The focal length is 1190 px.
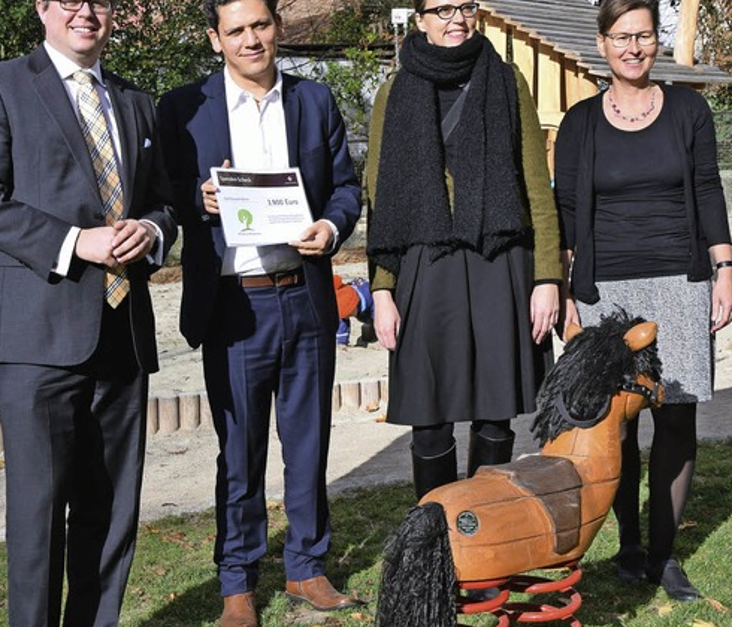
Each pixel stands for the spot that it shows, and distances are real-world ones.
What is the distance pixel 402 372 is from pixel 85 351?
1.26 m

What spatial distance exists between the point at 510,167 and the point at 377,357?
548 centimetres

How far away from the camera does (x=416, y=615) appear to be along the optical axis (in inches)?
131

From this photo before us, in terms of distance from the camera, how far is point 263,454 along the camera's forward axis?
471 centimetres

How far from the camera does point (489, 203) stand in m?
4.29

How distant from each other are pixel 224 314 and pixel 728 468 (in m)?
3.39

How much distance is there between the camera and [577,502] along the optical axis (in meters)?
3.65

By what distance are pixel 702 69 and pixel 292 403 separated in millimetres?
8268

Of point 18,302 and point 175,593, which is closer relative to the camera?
point 18,302

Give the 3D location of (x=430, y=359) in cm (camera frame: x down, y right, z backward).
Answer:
(17, 24, -441)

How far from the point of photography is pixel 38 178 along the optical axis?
12.1ft

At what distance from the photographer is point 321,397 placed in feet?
15.5

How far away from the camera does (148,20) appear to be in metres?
15.0

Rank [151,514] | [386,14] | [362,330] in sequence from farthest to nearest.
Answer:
[386,14]
[362,330]
[151,514]

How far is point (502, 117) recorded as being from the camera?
4328 millimetres

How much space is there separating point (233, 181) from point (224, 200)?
9 centimetres

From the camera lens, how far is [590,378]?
12.4ft

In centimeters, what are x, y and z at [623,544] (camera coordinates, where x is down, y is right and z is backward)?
(98, 109, -503)

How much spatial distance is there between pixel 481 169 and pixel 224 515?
1666 millimetres

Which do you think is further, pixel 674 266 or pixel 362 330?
pixel 362 330

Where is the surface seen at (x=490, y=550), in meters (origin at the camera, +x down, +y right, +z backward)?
(0.67, 0.35, -3.38)

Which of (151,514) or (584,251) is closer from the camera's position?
(584,251)

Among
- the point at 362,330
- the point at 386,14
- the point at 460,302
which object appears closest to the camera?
the point at 460,302
